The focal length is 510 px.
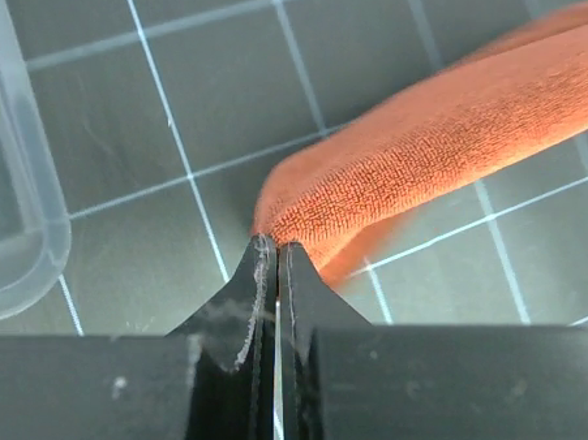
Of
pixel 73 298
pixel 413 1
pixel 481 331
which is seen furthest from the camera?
pixel 413 1

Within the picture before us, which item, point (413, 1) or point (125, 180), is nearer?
point (125, 180)

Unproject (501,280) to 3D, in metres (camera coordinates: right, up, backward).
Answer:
(0.166, -0.048, -0.415)

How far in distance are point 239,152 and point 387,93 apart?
12.7cm

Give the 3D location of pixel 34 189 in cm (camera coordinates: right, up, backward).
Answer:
(-17.6, 2.1, -34.4)

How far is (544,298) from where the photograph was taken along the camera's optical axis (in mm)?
422

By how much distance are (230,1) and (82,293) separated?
0.773 feet

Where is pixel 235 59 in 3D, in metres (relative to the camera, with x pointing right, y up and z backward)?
(-0.044, 0.120, -0.374)

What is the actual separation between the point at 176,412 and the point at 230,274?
0.341 meters

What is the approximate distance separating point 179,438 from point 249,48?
37.2cm

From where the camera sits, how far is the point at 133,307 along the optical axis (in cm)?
35.7

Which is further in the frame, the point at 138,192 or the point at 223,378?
the point at 138,192

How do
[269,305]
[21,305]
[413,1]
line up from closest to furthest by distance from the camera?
[269,305] → [21,305] → [413,1]

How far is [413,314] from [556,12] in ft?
0.865

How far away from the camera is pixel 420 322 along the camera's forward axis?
0.400 m

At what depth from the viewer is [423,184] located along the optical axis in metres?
0.183

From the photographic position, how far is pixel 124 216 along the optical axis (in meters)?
0.356

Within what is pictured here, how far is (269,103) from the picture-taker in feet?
1.240

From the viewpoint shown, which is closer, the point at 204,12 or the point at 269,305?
the point at 269,305

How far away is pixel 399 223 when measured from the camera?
0.398 meters

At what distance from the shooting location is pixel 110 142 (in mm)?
355

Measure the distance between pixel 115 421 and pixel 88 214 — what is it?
0.346m

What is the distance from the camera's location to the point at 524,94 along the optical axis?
19.6 centimetres
